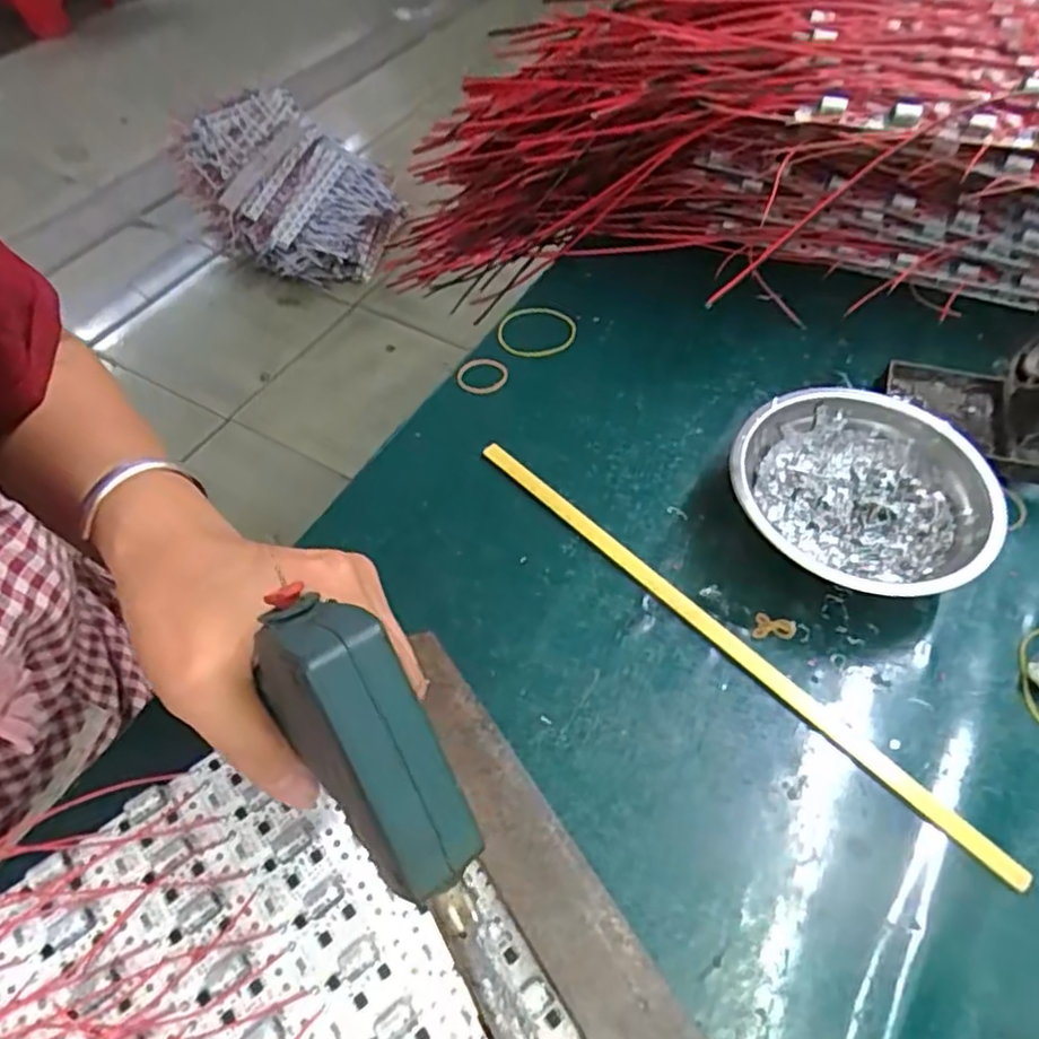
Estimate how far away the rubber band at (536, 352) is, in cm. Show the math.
Edge pixels: (495, 332), (577, 332)
Physical span ≈ 5.4 cm
Span in the image = 577 − 495 = 82 px
Focal length ≈ 720 px
Depth = focal length × physical span ÷ span in the image = 720 × 5.4 ÷ 82 = 47.4 cm
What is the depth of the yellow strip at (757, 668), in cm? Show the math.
Edge pixels: (485, 446), (1030, 889)
Physical span ≈ 34.4 cm
Span in the image = √((1030 − 485)² + (889 − 446)²) = 702 px
Depth = focal length × physical span ÷ span in the image = 720 × 34.4 ÷ 702 = 35.3 cm
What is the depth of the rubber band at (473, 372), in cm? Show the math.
Edge pixels: (454, 376), (508, 376)
Physical span ≈ 3.4 cm
Span in the image = 508 − 454 = 54 px
Depth = focal length × physical span ÷ span in the image = 720 × 3.4 ÷ 54 = 45.3 cm
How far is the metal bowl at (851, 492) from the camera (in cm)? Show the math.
Edge pixels: (734, 492), (1005, 493)
Physical span ≈ 14.0 cm
Span in the image = √((1005 − 734)² + (493 − 492)²) = 271 px
Depth = focal length × physical span ÷ span in the image = 720 × 14.0 ÷ 271 = 37.2 cm
